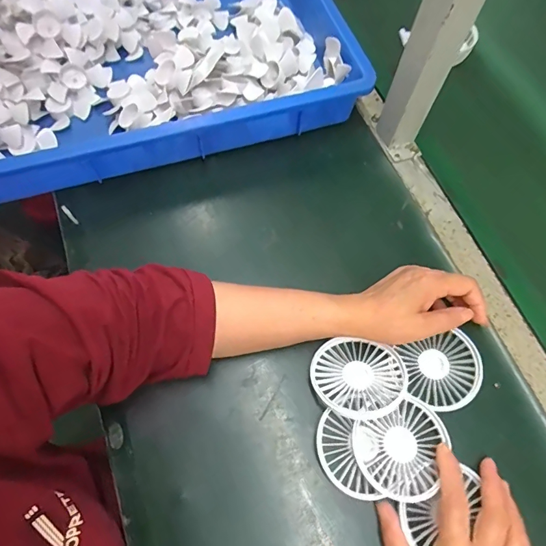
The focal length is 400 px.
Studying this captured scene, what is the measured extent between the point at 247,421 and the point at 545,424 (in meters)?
0.28

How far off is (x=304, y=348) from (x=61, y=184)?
327mm

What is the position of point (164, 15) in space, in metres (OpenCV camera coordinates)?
(-0.152, -0.360, 0.557)

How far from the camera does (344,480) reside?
353mm

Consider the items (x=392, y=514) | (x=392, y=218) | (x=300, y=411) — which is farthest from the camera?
(x=392, y=218)

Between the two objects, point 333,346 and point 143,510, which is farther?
point 333,346

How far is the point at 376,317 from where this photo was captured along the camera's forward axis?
37.2 centimetres

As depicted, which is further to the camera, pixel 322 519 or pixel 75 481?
pixel 322 519

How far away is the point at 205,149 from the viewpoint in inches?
18.93

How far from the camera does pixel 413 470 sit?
0.35 m

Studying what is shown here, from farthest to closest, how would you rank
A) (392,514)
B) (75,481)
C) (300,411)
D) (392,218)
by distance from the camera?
(392,218)
(300,411)
(392,514)
(75,481)

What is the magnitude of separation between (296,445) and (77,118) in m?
0.46

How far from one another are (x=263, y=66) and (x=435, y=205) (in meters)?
0.27

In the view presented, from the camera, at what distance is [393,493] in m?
0.34

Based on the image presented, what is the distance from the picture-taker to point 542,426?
38.0 centimetres

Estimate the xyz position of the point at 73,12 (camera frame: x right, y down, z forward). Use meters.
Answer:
(-0.251, -0.328, 0.501)

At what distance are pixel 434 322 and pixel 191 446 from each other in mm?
253

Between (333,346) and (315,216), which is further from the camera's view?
(315,216)

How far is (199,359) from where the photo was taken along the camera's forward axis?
356 mm

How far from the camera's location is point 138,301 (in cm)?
32.4

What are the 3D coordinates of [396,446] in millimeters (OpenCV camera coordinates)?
(111, 156, 357)

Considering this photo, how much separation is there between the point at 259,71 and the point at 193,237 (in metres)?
0.22

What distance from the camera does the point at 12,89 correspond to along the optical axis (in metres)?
0.47
